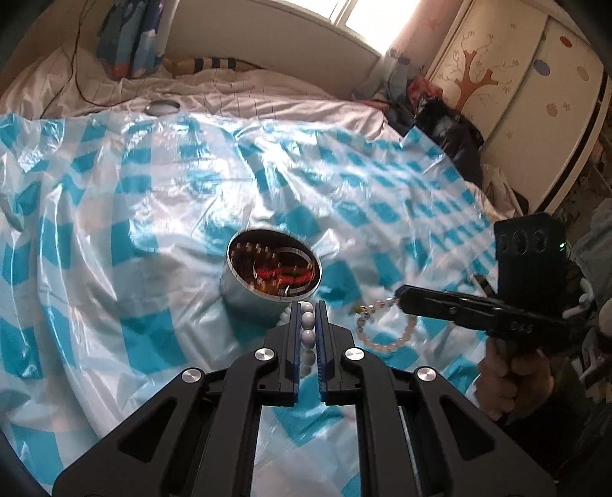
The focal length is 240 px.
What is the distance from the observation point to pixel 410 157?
0.829 m

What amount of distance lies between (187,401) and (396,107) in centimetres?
144.3

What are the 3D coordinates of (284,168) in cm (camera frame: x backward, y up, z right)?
(-42.7, 15.1, -3.7)

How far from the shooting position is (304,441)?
0.495 feet

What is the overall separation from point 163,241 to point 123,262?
52 mm

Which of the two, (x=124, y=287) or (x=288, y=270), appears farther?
(x=288, y=270)

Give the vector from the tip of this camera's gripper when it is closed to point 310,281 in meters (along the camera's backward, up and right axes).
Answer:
(-0.107, 0.002, 0.007)

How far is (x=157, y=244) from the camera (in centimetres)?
21.4

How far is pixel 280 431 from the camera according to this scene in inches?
6.02

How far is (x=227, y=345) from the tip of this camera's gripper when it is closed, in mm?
109

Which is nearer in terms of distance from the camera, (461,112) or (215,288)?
(215,288)

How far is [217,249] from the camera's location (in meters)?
0.261

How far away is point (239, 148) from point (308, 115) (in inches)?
14.53

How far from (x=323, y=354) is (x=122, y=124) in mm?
569

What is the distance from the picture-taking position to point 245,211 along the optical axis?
0.326 meters

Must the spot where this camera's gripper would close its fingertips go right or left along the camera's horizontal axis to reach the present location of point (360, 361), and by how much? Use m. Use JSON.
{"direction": "right", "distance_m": 0.020}

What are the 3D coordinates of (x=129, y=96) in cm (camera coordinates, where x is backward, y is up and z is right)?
(-42.7, 44.2, -50.6)

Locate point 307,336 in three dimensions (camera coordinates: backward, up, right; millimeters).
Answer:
(-110, -43, 2)

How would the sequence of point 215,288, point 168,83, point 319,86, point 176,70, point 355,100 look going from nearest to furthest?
point 215,288 < point 168,83 < point 176,70 < point 319,86 < point 355,100

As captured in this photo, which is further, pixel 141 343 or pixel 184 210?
pixel 184 210

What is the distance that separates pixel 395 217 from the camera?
45.5 cm

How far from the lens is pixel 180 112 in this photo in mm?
462

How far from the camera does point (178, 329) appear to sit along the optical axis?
0.598 feet

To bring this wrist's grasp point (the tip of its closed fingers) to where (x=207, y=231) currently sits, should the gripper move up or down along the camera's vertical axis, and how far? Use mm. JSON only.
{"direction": "up", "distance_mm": 56}

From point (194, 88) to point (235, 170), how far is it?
45.4 centimetres

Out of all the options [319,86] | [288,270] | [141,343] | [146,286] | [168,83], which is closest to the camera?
[141,343]

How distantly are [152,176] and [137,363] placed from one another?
265mm
